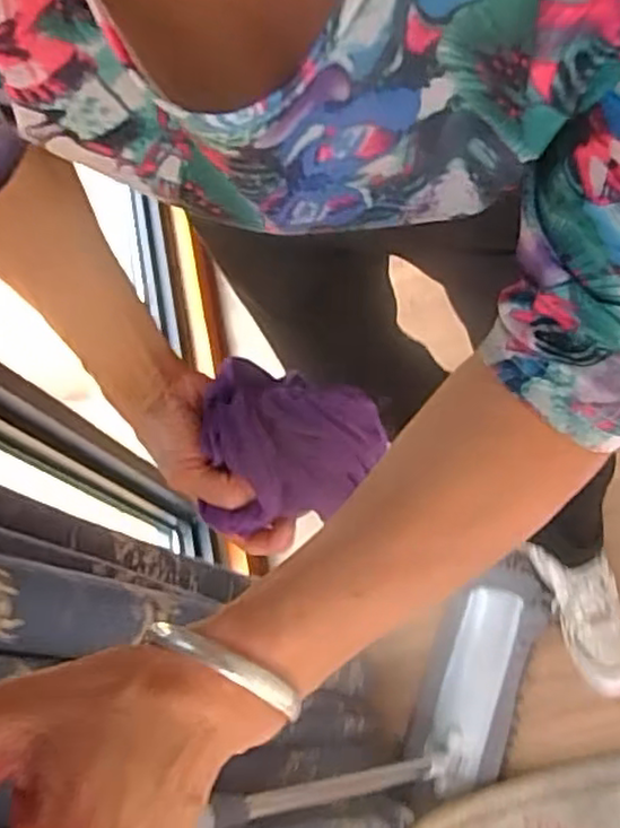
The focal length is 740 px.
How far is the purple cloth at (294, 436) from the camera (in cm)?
48.4
